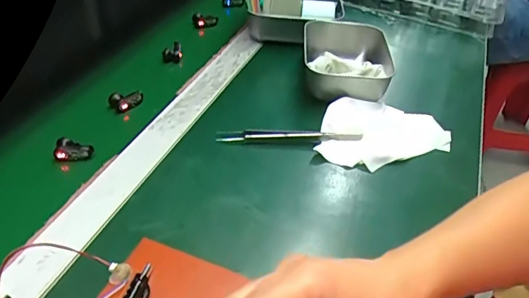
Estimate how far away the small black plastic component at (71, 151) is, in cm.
44.3
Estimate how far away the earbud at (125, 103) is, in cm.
51.1
